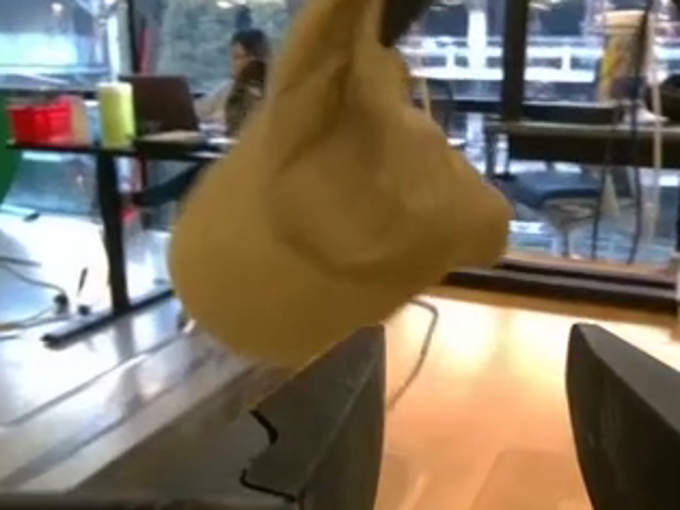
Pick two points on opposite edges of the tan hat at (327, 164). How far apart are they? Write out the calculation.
Real size ≈ 17.7 cm
Endpoints: (169, 252), (422, 112)
Size in the image = √((422 - 169)² + (252 - 112)²) = 289 px
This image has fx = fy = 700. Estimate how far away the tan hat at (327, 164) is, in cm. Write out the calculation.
Distance = focal length · real size / size in the image = 700 · 17.7 / 289 = 42.9 cm
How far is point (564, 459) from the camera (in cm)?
47.3
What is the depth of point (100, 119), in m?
2.382
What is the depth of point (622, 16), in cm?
155.2
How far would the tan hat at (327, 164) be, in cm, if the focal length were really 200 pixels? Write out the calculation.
Distance = focal length · real size / size in the image = 200 · 17.7 / 289 = 12.2 cm
